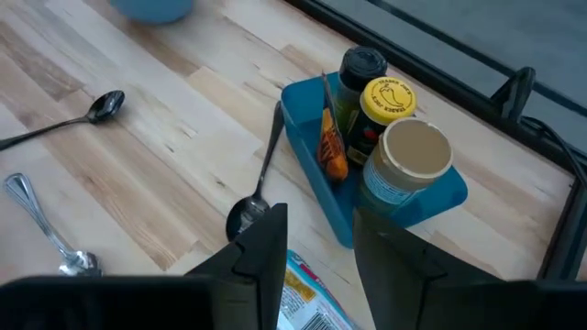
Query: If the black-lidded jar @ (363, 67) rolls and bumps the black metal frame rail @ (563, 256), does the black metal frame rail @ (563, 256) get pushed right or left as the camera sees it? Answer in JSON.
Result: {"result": "right"}
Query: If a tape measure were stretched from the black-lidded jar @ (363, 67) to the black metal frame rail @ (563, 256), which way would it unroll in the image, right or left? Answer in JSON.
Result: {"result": "right"}
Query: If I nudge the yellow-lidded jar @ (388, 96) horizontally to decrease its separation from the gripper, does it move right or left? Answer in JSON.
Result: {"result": "left"}
